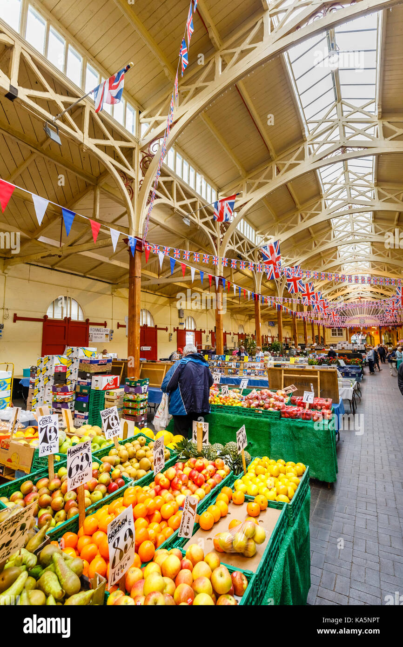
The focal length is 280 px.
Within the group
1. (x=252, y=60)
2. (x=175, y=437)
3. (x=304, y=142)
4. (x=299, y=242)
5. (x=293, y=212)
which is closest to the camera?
(x=175, y=437)

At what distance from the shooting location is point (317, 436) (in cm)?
361

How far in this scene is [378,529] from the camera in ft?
9.30

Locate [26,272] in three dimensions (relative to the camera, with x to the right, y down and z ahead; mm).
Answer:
(-6249, -1817, 10070)

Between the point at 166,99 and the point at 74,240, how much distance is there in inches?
179

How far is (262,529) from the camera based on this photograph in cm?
148

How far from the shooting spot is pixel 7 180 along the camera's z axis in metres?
7.00

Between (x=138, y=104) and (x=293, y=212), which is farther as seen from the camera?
(x=293, y=212)

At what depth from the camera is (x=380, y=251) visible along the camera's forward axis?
23.9 meters

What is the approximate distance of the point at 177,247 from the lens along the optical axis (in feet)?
41.8

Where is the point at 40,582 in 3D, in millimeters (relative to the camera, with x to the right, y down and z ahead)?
(-617, 992, 1083)

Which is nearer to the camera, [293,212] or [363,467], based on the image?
[363,467]

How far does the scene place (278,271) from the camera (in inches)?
505

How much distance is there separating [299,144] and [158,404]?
442 inches

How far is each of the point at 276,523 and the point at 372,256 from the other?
80.0 feet

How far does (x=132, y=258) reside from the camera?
7039mm

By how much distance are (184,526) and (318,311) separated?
28.5 m

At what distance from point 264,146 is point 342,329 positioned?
137ft

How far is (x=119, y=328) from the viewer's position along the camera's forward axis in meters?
13.8

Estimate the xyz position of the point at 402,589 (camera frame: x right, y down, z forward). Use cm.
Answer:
(151, 201, 213)

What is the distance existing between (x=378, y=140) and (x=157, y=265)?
9.93 metres

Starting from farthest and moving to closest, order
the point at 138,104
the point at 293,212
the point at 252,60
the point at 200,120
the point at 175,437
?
the point at 293,212 > the point at 200,120 > the point at 138,104 > the point at 252,60 > the point at 175,437

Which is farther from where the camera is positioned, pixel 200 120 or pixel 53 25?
pixel 200 120
